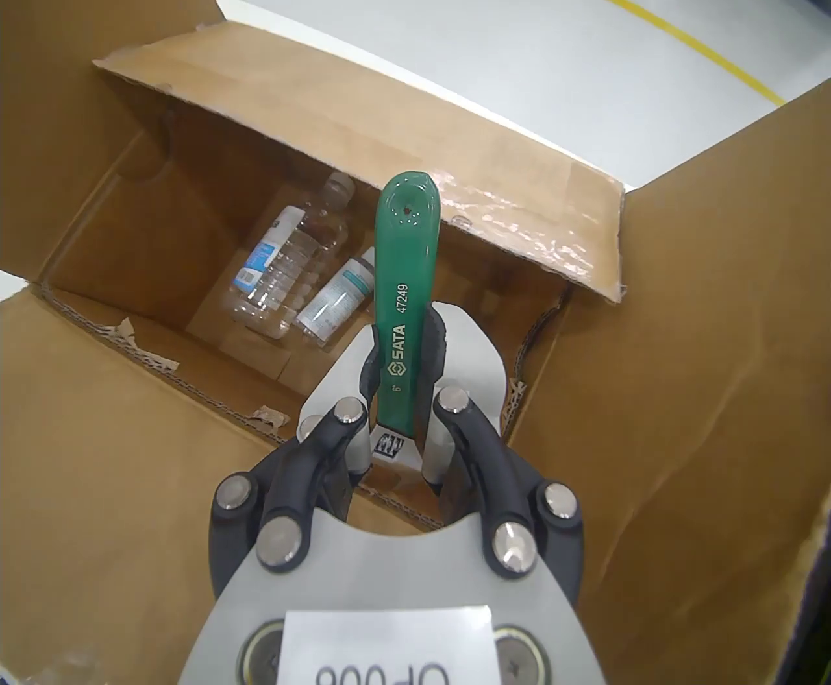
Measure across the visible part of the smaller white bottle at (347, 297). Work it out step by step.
Real span: about 3.8 cm
Opposite edges: (329, 280), (358, 307)
Span in the image = sqrt((358 - 329)^2 + (307 - 280)^2) = 40 px
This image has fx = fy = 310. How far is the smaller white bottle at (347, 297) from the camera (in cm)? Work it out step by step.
Depth = focal length * real span / span in the image = 310 * 3.8 / 40 = 29.4 cm
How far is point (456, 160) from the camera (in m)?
0.17
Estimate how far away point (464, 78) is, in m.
0.42
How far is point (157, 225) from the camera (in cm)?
24.1
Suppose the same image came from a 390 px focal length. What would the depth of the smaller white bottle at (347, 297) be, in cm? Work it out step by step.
Depth = focal length * real span / span in the image = 390 * 3.8 / 40 = 37.0 cm
